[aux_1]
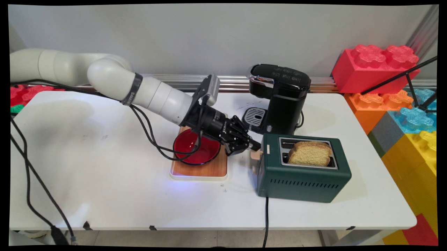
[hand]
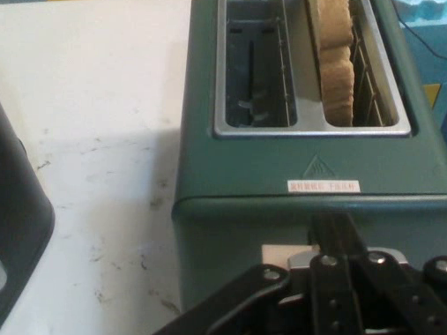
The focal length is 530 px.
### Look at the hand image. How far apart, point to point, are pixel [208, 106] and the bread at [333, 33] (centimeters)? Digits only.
6.8

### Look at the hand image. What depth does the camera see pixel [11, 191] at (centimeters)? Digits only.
34.1

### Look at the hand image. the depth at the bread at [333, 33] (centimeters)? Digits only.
24.1

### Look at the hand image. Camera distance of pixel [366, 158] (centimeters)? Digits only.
23.3

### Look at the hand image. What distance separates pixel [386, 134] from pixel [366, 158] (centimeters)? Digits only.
1.9

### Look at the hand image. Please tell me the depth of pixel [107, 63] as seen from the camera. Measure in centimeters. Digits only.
53.9

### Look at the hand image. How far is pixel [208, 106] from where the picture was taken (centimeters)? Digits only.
25.8

